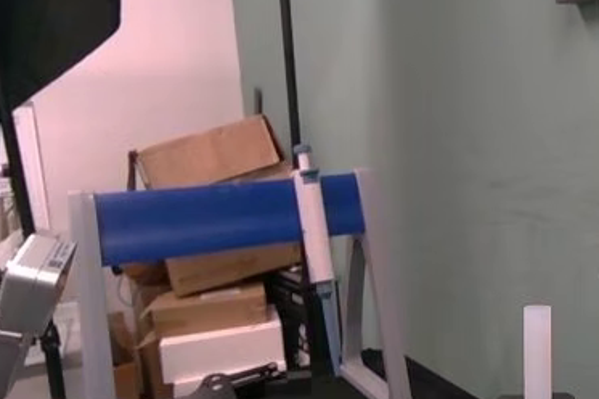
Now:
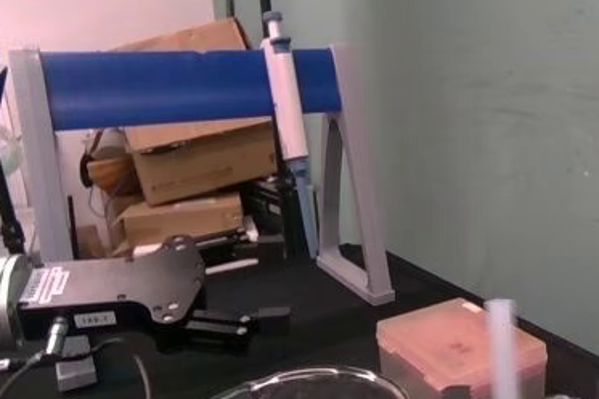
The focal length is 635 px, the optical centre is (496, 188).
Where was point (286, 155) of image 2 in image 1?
[313, 277]
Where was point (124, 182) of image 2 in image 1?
[152, 271]
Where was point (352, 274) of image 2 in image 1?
[374, 386]
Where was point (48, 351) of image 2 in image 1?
out of view
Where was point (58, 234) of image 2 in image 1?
[102, 364]
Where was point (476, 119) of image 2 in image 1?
[493, 220]
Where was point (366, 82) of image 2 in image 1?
[388, 179]
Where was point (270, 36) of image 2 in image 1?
[300, 167]
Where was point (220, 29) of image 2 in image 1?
[249, 128]
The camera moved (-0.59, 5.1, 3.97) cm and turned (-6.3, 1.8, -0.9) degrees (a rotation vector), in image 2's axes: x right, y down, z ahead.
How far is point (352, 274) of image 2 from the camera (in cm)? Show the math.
Match in image 1: (374, 386)
Lens distortion: small
Corrected for the turn = (374, 386) rotated by (6.3, -1.8, 0.9) degrees = (354, 311)
Disparity in y = 311 - 274 = 37 px
Pixels from centre = 311 - 188 = 123 px
Depth = (focal length * move down - pixels from centre * move ahead) / disparity = (635 * 5.1 - 123 * 3.97) / 37 = (3238.5 - 488.31) / 37 = 2750.19 / 37 = 74.3 cm
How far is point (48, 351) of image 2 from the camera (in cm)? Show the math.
Match in image 1: out of view, so can't triangulate
Estimated depth ~ 34.3 cm
